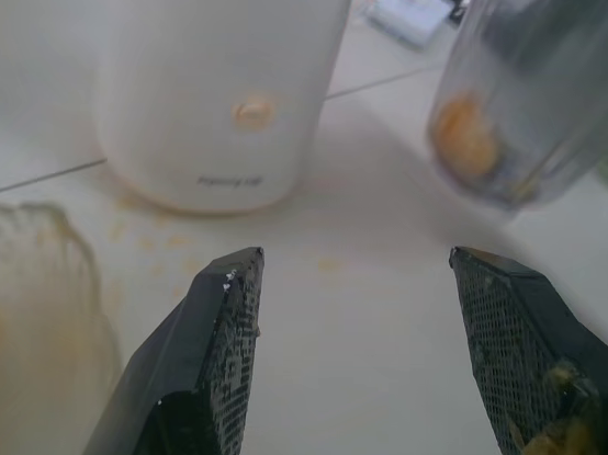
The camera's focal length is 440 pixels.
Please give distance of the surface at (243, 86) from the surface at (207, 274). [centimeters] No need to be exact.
They're about 16 centimeters apart.
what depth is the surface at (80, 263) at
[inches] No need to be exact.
Somewhere near 9 inches.
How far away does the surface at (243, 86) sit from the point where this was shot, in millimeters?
It's roughly 213 millimeters from the lens.
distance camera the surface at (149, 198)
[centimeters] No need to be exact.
Somewhere near 26 centimeters.
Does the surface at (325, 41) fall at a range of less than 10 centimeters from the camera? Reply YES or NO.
NO
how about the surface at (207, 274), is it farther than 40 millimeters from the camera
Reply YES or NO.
YES
